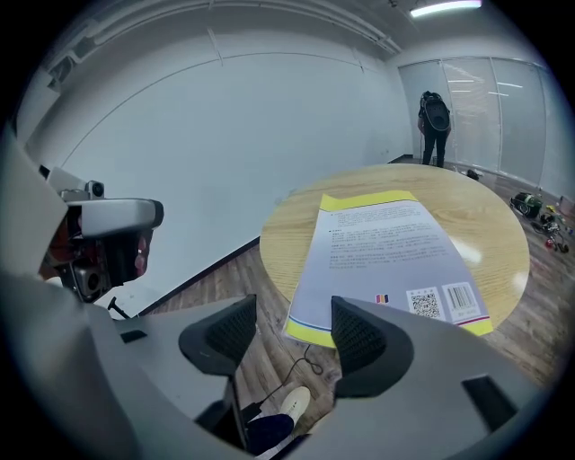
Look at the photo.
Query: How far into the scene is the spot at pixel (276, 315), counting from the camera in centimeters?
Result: approx. 85.0 cm
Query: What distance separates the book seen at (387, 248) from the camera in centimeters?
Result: approx. 13.9 cm
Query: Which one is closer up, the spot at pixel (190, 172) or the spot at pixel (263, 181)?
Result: the spot at pixel (190, 172)
